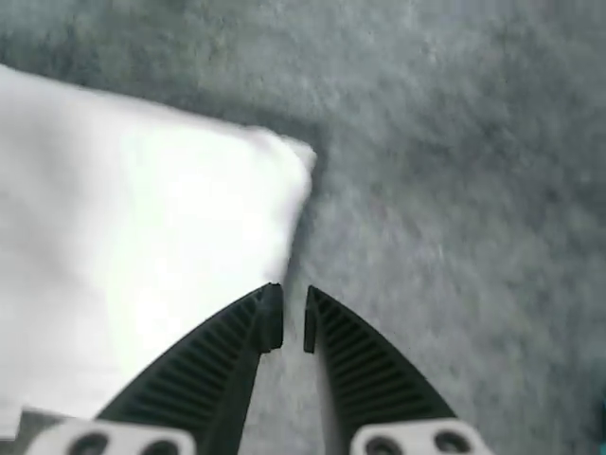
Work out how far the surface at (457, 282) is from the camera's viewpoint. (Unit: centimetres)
19.3 centimetres
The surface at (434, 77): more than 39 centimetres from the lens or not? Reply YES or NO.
NO
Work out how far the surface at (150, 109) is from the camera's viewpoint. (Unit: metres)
0.162 metres
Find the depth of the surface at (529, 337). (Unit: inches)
7.9 inches
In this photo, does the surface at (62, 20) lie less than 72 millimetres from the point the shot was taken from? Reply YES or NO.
NO
